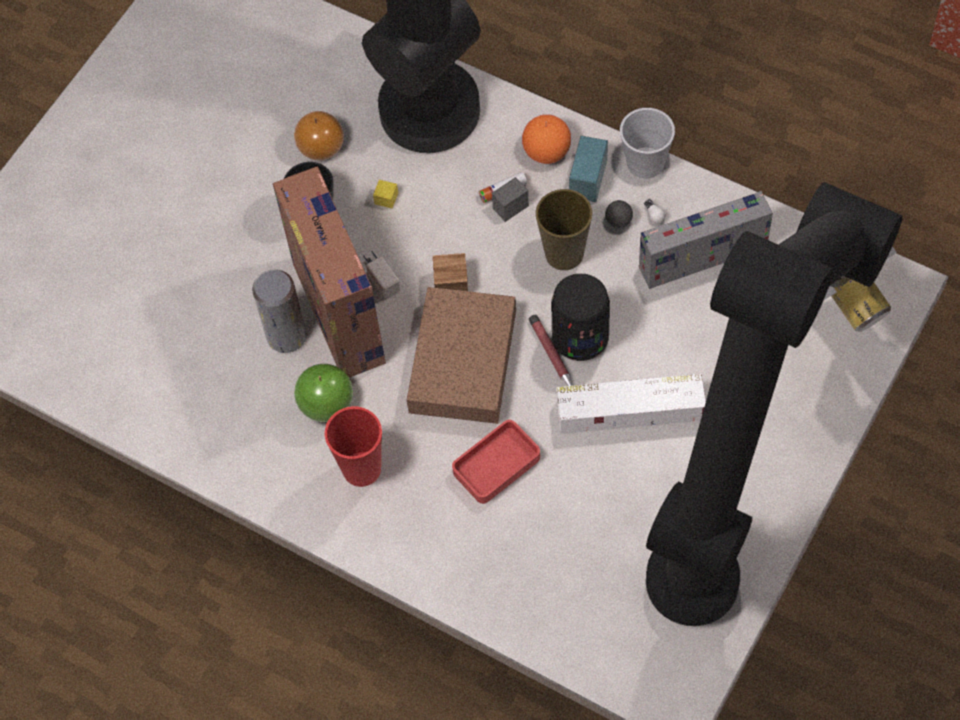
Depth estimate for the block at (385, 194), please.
The block at (385, 194) sits about 265 centimeters away.
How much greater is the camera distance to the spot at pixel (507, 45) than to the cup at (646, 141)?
120 centimeters farther.
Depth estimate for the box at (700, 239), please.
253 centimeters, roughly.
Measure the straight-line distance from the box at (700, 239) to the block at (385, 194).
Approximately 43 centimeters.
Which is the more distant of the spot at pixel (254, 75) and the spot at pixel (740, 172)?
The spot at pixel (740, 172) is further.
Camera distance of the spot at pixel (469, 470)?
It's about 248 centimeters away.
